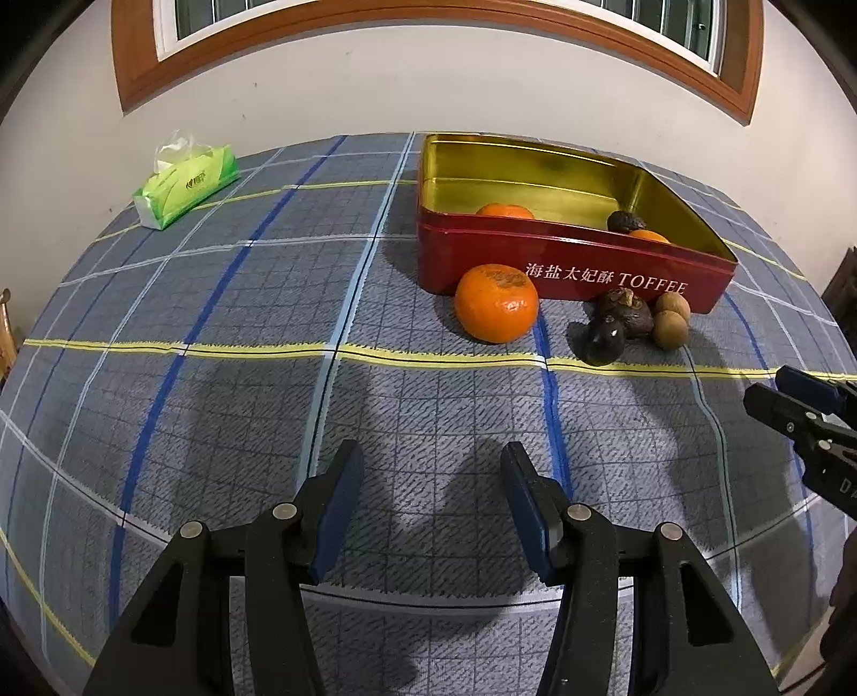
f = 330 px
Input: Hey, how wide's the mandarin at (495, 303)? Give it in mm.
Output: 41 mm
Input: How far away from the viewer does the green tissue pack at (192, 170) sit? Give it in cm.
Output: 26.9 cm
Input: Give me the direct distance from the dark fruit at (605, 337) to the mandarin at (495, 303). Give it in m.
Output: 0.059 m
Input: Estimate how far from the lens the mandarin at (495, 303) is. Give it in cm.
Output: 14.6 cm
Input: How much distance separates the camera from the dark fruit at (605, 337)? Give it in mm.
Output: 147 mm
